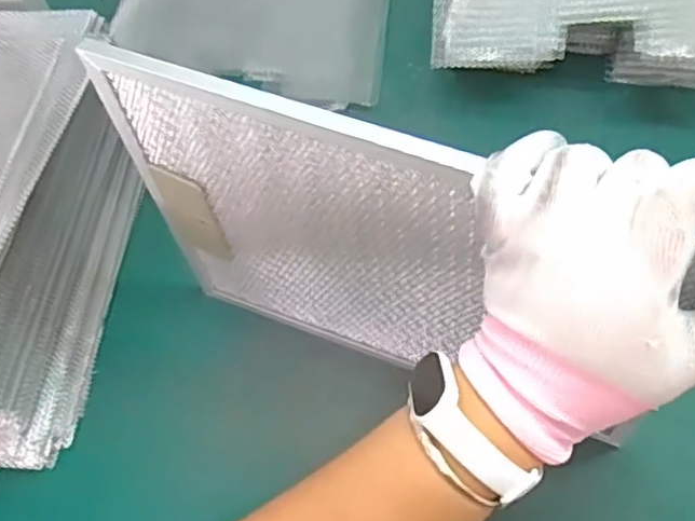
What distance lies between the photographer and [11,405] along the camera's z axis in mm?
458

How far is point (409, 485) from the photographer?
1.027 feet

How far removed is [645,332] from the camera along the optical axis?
0.26 m

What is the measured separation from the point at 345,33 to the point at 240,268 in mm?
342

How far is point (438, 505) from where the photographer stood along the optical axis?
1.018 ft

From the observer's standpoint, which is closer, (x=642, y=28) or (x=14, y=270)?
(x=14, y=270)

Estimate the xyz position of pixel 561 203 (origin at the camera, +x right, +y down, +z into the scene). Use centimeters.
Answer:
(8.3, -2.2, 26.0)

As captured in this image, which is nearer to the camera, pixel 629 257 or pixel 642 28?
pixel 629 257

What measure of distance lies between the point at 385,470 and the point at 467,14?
0.42 m

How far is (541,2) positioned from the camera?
57.5 cm

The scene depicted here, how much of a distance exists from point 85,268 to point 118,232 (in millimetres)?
54

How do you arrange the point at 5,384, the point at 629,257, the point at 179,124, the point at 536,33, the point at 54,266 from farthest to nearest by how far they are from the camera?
1. the point at 536,33
2. the point at 54,266
3. the point at 5,384
4. the point at 179,124
5. the point at 629,257

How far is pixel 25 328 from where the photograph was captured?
1.531ft

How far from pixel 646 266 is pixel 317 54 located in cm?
52.4

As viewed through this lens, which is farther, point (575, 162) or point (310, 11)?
point (310, 11)

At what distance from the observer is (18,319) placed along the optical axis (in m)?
0.46

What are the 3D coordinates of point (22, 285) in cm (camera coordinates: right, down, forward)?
(-21.5, 1.6, 46.2)

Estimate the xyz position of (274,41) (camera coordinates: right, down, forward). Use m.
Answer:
(-0.077, -0.234, 0.725)

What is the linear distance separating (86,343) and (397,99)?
35.6 cm

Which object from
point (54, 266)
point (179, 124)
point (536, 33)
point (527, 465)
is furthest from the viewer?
point (536, 33)

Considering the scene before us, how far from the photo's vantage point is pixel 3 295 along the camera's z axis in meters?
0.44

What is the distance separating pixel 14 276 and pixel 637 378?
0.38 m

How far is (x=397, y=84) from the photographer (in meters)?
0.67
